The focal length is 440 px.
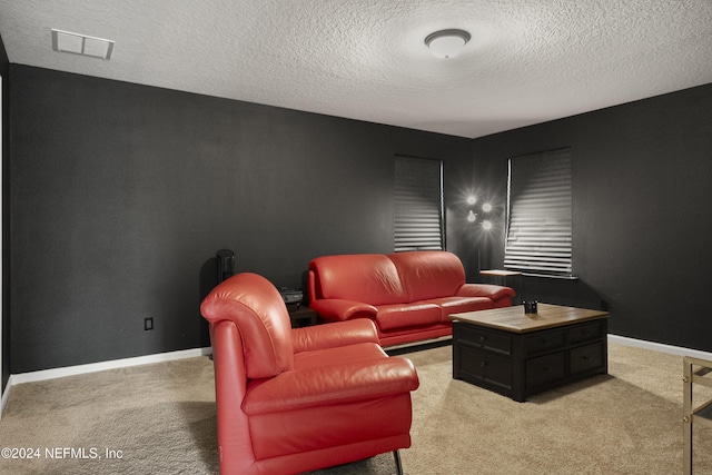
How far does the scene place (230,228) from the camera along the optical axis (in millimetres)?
4652

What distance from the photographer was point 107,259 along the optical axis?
403cm

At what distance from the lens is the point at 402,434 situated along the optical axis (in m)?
2.07

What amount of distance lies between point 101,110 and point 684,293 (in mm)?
5839

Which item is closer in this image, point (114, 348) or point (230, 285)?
point (230, 285)

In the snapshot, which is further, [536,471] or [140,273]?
[140,273]

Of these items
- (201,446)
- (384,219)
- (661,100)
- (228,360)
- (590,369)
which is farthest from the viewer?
(384,219)

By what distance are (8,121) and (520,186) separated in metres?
5.63

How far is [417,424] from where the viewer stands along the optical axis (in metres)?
2.75

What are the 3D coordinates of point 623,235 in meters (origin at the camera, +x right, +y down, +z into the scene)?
(2.95, -0.02, 4.89)

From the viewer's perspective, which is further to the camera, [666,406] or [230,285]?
[666,406]

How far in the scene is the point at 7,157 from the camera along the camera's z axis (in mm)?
3549

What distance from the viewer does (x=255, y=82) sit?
4203 millimetres

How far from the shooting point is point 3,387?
3217mm

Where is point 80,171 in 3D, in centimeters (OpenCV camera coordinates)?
(-243, -58, 392)

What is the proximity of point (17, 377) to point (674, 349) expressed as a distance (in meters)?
6.01

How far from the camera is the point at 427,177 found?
6.27 metres

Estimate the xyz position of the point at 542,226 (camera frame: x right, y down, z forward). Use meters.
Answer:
(2.41, -0.14, 5.73)

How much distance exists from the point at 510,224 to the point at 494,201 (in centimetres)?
41

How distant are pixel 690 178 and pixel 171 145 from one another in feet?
16.8

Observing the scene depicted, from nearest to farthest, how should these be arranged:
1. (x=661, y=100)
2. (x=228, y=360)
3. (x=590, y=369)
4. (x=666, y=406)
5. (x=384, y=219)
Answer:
1. (x=228, y=360)
2. (x=666, y=406)
3. (x=590, y=369)
4. (x=661, y=100)
5. (x=384, y=219)

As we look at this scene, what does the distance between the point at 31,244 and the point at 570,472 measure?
4.22 metres

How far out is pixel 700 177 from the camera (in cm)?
430
